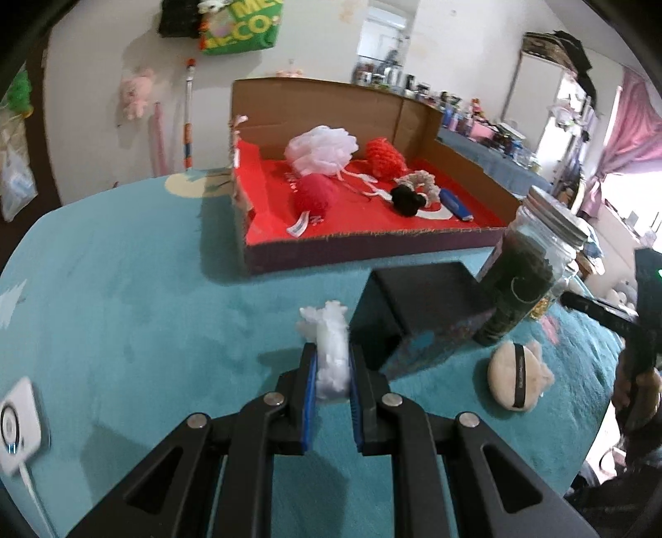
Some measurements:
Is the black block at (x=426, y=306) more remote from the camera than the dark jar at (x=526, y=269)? No.
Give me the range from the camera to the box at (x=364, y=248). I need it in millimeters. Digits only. 207
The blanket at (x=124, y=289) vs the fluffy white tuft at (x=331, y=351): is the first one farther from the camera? Yes.
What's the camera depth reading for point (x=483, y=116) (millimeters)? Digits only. 1183
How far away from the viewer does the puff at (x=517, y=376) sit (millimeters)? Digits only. 142
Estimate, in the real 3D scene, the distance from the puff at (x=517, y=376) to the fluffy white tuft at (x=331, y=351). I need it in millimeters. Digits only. 147
